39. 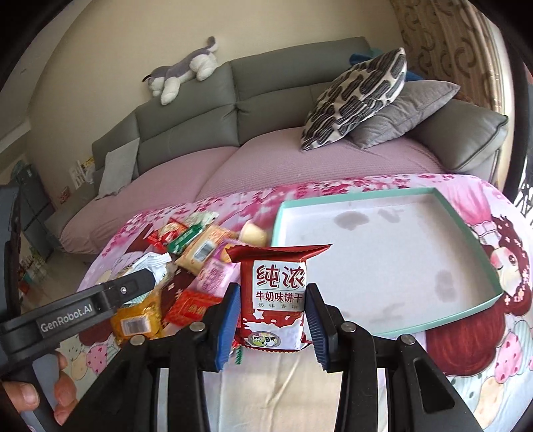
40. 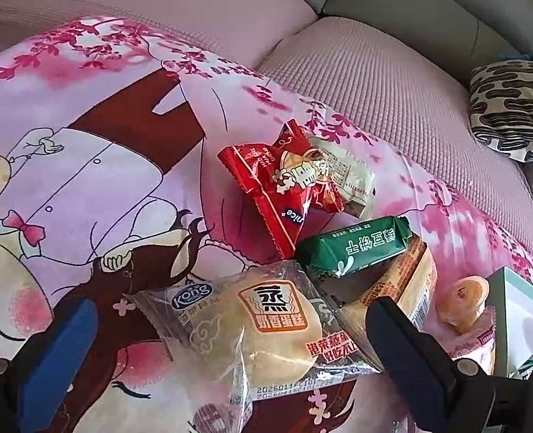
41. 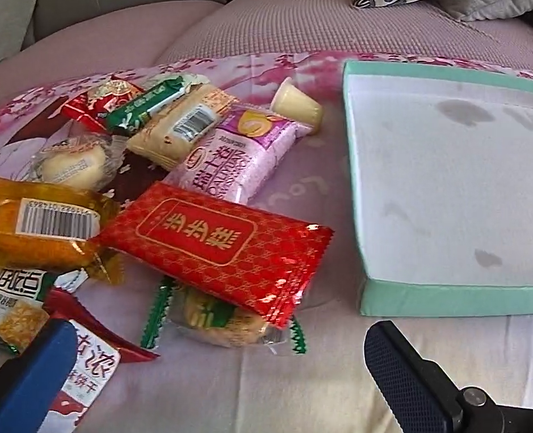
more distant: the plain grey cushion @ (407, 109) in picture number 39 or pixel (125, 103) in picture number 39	Pixel (125, 103) in picture number 39
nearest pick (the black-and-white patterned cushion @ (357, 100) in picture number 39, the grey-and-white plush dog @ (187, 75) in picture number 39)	The black-and-white patterned cushion
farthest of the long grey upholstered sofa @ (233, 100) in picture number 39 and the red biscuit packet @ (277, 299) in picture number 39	The long grey upholstered sofa
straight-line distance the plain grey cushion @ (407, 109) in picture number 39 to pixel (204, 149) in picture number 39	97 cm
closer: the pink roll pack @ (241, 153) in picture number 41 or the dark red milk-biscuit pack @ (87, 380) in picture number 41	The dark red milk-biscuit pack
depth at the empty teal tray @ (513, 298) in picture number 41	13 cm
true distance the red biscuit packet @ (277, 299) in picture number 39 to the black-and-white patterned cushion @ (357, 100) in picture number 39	53 cm
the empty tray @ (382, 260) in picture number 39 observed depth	24 cm
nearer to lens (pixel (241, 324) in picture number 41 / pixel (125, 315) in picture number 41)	Pixel (241, 324) in picture number 41
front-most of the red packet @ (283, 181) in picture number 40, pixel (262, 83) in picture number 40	The red packet @ (283, 181) in picture number 40
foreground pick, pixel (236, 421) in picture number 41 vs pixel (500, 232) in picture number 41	Pixel (236, 421) in picture number 41
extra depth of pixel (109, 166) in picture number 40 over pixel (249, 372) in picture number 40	6 cm
